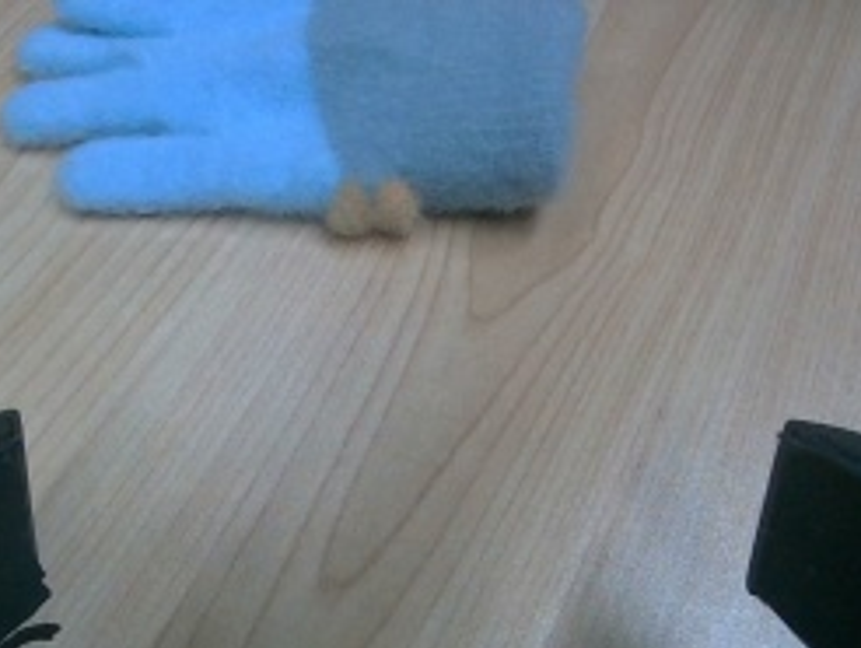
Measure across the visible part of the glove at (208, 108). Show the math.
Actual size ≈ 12.6 cm
Endpoints: (5, 108), (575, 108)
Size in the image = 575 − 5 = 570 px
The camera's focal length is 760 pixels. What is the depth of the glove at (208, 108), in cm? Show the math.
Distance from the camera = focal length × actual size / size in the image = 760 × 12.6 / 570 = 16.8 cm
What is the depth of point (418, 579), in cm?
11.7
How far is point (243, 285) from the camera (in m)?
0.150
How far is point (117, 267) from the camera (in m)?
0.154
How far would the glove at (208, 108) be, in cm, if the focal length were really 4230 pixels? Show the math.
Distance from the camera = focal length × actual size / size in the image = 4230 × 12.6 / 570 = 93.5 cm
